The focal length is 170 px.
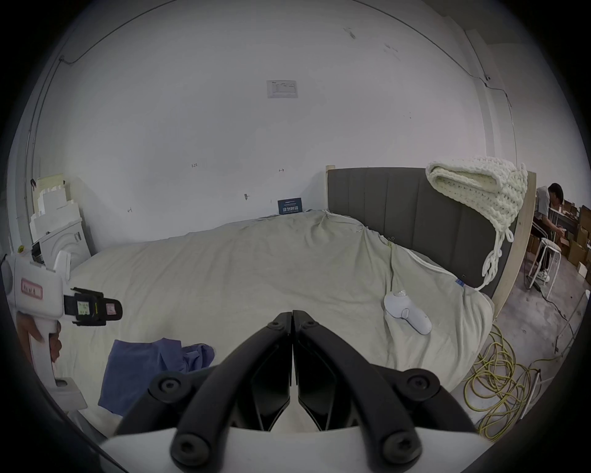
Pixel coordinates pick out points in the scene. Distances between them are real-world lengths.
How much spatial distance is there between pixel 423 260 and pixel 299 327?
0.511 m

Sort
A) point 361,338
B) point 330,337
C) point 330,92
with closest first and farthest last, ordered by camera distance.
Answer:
point 330,337, point 361,338, point 330,92

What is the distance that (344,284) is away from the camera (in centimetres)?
45.3

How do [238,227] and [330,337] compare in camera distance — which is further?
[238,227]

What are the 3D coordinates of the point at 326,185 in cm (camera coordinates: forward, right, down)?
(127.6, 22.9, -38.6)

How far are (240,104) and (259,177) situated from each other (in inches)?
22.29

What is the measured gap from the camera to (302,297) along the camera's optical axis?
429mm

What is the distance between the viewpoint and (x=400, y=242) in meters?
0.568

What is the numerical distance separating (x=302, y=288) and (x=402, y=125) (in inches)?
70.39

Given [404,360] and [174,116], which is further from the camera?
[174,116]

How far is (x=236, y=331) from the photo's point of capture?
334 millimetres

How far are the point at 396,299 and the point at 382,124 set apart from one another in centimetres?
156.1

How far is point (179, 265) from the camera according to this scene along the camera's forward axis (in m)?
0.620

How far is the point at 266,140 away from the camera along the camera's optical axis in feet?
3.597

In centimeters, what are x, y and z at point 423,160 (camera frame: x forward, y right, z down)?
(144.6, 138.2, -82.5)

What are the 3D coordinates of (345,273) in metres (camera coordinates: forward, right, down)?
(0.497, 0.146, 0.107)

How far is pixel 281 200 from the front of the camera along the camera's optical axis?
4.130 ft

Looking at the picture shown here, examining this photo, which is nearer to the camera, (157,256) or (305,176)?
(157,256)

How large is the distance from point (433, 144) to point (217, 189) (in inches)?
90.24

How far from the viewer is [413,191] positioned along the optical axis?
48.0 centimetres

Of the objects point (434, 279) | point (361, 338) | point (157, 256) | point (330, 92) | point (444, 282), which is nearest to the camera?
point (361, 338)

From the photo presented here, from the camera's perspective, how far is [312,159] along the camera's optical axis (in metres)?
1.212

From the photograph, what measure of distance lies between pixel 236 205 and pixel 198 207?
0.288 m
